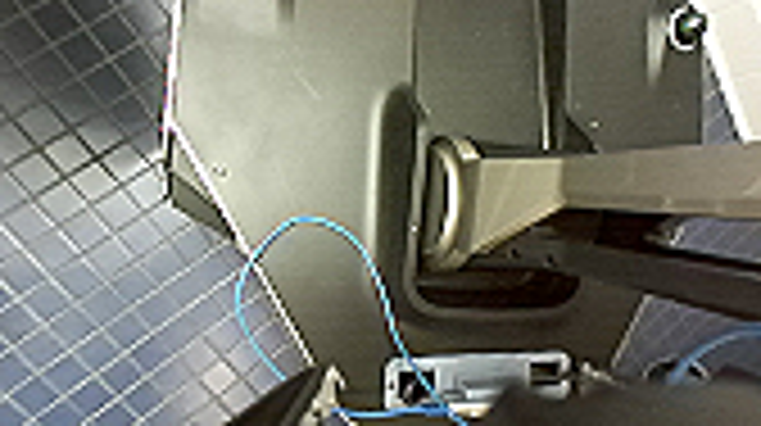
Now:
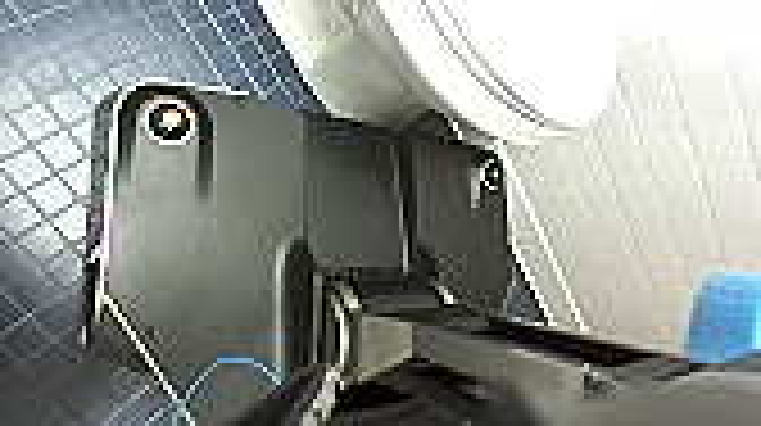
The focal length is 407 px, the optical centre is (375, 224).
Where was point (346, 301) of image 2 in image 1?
[459, 151]
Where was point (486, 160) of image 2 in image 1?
[678, 9]
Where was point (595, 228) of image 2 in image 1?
out of view
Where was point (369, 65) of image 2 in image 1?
out of view
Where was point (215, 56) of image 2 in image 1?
out of view
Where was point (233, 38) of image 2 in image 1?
out of view
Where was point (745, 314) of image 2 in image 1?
out of view
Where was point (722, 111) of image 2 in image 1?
out of view
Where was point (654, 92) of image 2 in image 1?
out of view
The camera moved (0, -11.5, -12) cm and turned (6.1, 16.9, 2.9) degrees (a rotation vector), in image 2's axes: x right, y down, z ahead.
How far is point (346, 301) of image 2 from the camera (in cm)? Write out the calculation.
In image 1: (459, 151)
Lens distortion: small
Without the rotation = (459, 151) rotated by (-6.1, -16.9, -2.9) degrees = (335, 195)
Shift in y = 195 − 301 = -106 px
Pixels from centre = 195 − 224 = -29 px
Depth = (focal length × move down − pixels from centre × move ahead) / shift = (407 × (-11.5) − (-29) × (-12)) / (-106) = (-4680.5 − 348) / (-106) = -5028.5 / (-106) = 47.4 cm
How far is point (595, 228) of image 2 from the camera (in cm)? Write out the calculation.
In image 1: out of view, so can't triangulate
Estimated depth ≈ 98.7 cm
